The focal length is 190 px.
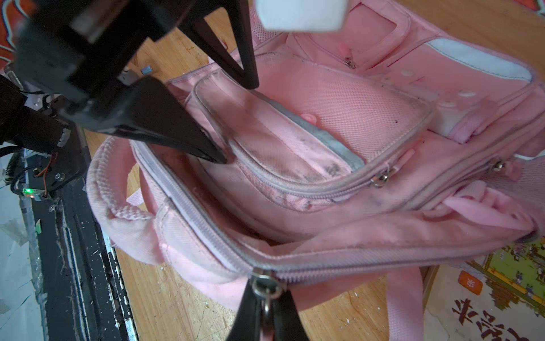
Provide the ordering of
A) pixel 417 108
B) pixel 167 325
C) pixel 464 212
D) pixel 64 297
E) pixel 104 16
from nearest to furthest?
pixel 104 16 → pixel 464 212 → pixel 417 108 → pixel 167 325 → pixel 64 297

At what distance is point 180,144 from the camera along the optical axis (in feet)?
0.347

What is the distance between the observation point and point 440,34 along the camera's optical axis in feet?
0.866

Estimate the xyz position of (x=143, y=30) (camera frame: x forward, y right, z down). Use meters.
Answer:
(0.084, -0.054, -0.055)

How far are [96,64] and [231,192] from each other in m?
0.088

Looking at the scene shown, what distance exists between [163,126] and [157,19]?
0.042 meters

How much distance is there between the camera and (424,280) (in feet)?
0.684

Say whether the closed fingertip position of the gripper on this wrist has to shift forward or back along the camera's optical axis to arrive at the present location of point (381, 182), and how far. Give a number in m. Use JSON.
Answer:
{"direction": "forward", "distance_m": 0.022}

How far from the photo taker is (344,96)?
16.3 cm

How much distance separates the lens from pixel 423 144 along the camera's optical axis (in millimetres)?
142

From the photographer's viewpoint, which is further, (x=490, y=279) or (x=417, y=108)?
(x=490, y=279)

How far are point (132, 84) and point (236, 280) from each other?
9.1 centimetres

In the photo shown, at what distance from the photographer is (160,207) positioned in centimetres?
10.6

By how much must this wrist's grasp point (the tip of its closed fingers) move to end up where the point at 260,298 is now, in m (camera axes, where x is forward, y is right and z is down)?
(-0.024, -0.001, -0.004)

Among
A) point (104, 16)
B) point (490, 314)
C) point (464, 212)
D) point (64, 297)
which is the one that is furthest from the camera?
point (64, 297)

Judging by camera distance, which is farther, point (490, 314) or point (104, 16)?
point (490, 314)

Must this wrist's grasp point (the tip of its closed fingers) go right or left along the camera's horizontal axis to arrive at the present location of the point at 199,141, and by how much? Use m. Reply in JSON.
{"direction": "left", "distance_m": 0.038}

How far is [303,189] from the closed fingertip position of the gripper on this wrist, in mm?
47

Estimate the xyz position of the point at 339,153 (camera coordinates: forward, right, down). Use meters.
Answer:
(0.121, 0.047, -0.007)

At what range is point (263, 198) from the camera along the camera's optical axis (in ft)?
0.408

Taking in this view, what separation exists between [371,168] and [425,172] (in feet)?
0.119

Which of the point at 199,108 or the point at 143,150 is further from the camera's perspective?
the point at 199,108

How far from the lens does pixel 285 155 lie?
0.130 metres

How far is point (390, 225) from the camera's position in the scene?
0.320 ft

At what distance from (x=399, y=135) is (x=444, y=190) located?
0.040m

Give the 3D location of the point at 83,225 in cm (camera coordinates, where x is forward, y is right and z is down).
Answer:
(31.3, -29.9, 9.5)

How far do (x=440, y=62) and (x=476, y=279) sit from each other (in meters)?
0.242
